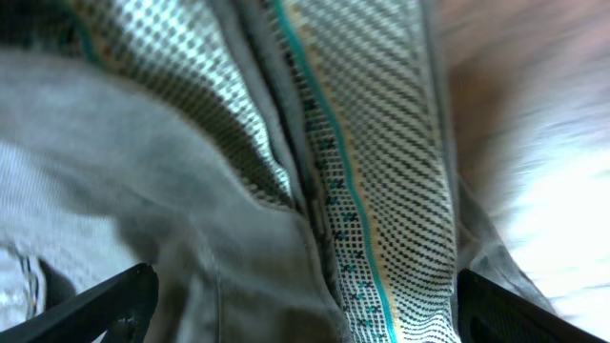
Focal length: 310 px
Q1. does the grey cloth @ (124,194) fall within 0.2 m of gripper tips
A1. yes

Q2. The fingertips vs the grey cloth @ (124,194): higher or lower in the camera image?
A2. lower

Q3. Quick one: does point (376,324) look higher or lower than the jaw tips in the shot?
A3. lower

